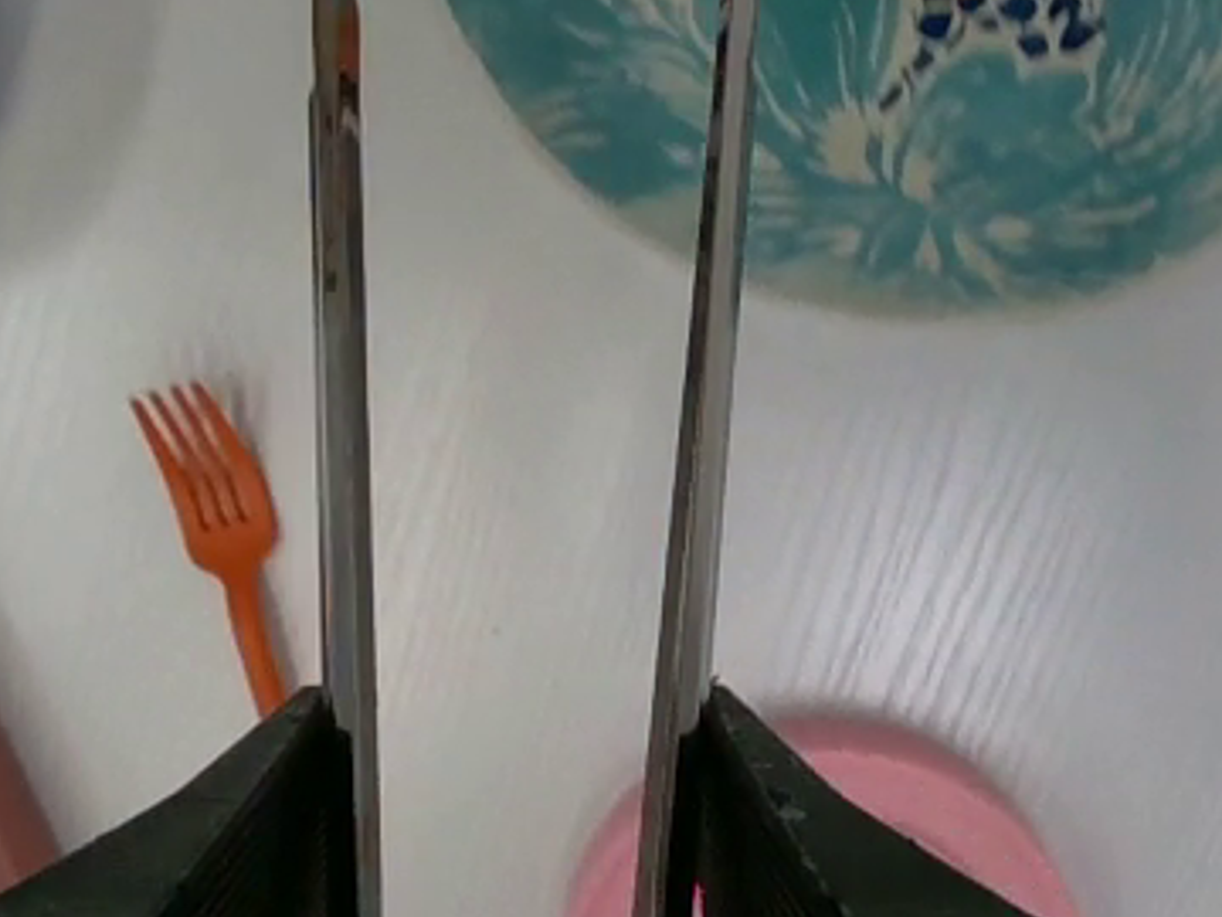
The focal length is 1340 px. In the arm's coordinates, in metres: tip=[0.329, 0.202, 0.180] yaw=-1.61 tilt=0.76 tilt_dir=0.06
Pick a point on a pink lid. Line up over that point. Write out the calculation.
Pink lid: at (901, 779)
Spot straight below the gripper: (584, 528)
Error right in the picture ≈ 0.072 m
Error up in the picture ≈ -0.053 m
Picture right, in the arm's axes = (cos(yaw), sin(yaw)) = (cos(-1.61), sin(-1.61)) = (-0.039, -0.999)
Picture up, in the arm's axes = (-sin(yaw), cos(yaw)) = (0.999, -0.039)
Move = error right * picture right + error up * picture up = 0.072 * (-0.039, -0.999) + (-0.053) * (0.999, -0.039) = (-0.056, -0.070) m
Goal = tip + move = (0.329, 0.202) + (-0.056, -0.070) = (0.273, 0.132) m
Distance to move = sqrt((-0.056)^2 + (-0.070)^2) = 0.090 m
Already lined up (within 0.02 m)? 0.090 >= 0.02, so no
